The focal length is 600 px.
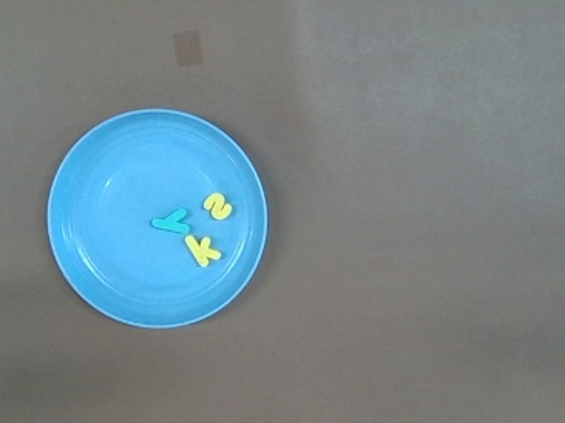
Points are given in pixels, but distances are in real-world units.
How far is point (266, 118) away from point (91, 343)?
27.1cm

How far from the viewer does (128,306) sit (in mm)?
546

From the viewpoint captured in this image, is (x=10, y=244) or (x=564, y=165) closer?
(x=10, y=244)

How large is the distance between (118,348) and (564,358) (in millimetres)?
437

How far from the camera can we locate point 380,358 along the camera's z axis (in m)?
0.59

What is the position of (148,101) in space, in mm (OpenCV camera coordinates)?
(-123, -101, 546)

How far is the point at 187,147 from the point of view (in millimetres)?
547

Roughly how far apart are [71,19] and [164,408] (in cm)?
37.6

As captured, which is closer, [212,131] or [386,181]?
[212,131]

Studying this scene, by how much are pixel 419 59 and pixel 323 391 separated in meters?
0.33

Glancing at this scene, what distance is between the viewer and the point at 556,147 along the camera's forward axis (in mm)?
590

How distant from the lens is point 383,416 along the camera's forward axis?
59.2 centimetres

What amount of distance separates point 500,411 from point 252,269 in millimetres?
290

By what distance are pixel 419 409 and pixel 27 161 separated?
447 millimetres

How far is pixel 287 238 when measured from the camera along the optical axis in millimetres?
569

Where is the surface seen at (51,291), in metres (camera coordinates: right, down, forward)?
(-0.220, 0.076, 0.548)

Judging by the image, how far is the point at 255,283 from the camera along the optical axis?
569mm

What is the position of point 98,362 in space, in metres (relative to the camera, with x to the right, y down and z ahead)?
(-0.179, 0.146, 0.558)

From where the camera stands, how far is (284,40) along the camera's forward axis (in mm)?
556

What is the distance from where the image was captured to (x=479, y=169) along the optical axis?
58.4cm

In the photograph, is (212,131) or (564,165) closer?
(212,131)
